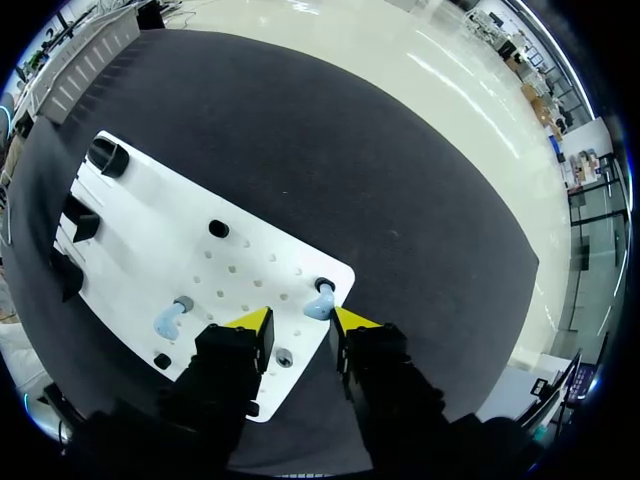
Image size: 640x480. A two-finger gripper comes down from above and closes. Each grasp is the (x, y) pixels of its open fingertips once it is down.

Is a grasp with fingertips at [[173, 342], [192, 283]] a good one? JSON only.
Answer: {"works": true}

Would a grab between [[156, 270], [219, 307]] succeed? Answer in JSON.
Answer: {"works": false, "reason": "misses"}

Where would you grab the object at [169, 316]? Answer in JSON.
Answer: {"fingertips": [[159, 305], [202, 320]]}

